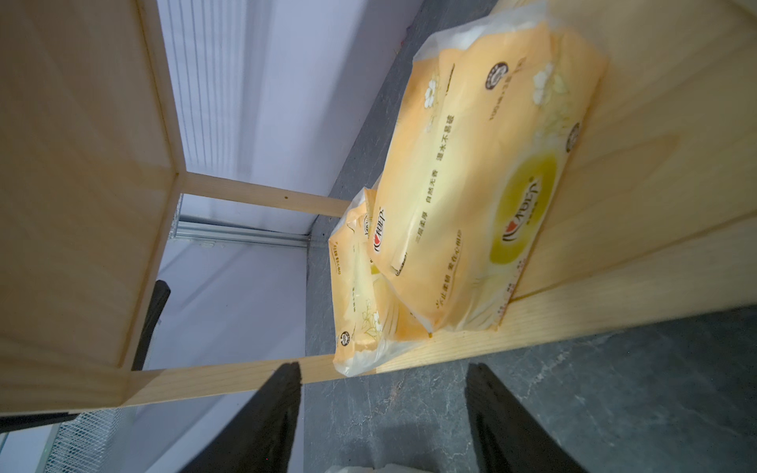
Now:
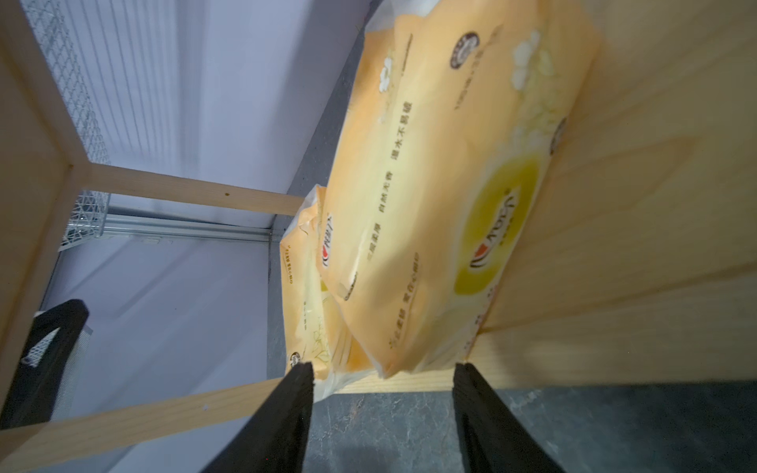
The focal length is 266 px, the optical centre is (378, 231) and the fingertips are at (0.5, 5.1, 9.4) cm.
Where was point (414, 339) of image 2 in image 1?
[458, 297]
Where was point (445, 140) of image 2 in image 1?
[484, 140]
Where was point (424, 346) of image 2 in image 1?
[466, 303]
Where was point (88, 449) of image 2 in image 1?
[190, 394]
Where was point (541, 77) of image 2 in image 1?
[556, 94]
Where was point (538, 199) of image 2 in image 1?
[558, 189]
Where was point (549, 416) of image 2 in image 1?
[576, 373]
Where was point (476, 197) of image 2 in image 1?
[506, 184]
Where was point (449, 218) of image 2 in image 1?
[485, 201]
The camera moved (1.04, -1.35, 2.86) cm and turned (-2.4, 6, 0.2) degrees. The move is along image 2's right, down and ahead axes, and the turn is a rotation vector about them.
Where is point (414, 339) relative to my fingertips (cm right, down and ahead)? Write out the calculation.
In image 1: (458, 297)
Lens distortion: small
Corrected for the turn = (458, 297) rotated by (2.4, -6, -0.2) degrees = (428, 284)
Disparity in y = 284 − 339 = -55 px
Pixels from centre = 284 − 231 = 53 px
Depth = (focal length × move down − pixels from centre × move ahead) ÷ disparity = (266 × (-1.35) − 53 × 2.86) ÷ (-55) = (-359.1 − 151.58) ÷ (-55) = -510.68 ÷ (-55) = 9.3 cm
Right of the camera ≈ 1.3 cm
Down from the camera ≈ 3.5 cm
Offset = (right, down, depth) − fingertips = (1.3, 3.5, 9.3) − (0.5, 5.1, 9.4) = (0.8, -1.6, -0.1) cm
If I closed now, would that point be between the fingertips? maybe
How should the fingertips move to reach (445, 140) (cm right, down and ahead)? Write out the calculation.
In image 1: (484, 140)
Lens distortion: small, but non-square pixels can throw off triangulation
Depth ≈ 8.4 cm
Right of the camera ≈ 2.1 cm
Down from the camera ≈ -2.7 cm
Offset = (right, down, depth) − fingertips = (2.1, -2.7, 8.4) − (0.5, 5.1, 9.4) = (1.6, -7.8, -1.0) cm
If I closed now, would that point be between the fingertips? no
